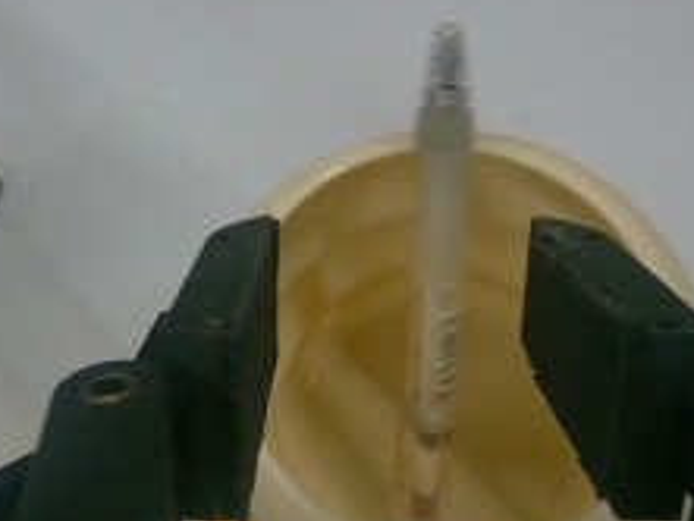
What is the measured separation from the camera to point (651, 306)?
0.078 m

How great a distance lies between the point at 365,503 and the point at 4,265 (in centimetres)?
15.9

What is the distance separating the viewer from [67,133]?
0.278 m

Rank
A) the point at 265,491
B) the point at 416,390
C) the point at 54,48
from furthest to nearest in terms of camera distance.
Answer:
the point at 54,48
the point at 416,390
the point at 265,491

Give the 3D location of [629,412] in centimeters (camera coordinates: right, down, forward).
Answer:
(3.1, 1.7, 7.6)

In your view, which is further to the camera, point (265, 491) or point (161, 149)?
point (161, 149)

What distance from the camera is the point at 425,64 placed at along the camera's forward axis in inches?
10.97

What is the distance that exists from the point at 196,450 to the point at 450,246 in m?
0.080

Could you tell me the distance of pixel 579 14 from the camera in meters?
0.283

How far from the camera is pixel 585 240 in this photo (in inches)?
3.82

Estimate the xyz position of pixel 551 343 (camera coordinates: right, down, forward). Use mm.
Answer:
(28, 11, 94)

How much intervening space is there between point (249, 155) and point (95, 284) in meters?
0.075

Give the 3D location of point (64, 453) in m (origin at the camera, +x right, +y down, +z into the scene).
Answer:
(-0.025, 0.017, 0.060)

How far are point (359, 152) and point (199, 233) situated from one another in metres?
0.122

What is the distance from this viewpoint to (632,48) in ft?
0.893

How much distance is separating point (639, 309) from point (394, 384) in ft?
0.488

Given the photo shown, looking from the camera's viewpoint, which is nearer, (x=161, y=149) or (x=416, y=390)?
(x=416, y=390)

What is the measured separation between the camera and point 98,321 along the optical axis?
24.0 centimetres

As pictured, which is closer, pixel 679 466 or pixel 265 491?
pixel 679 466

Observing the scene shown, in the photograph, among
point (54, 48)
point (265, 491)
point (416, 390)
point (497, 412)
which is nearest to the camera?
point (265, 491)

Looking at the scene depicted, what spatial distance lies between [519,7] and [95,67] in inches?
7.30

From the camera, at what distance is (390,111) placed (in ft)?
0.884

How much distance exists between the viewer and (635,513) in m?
0.079
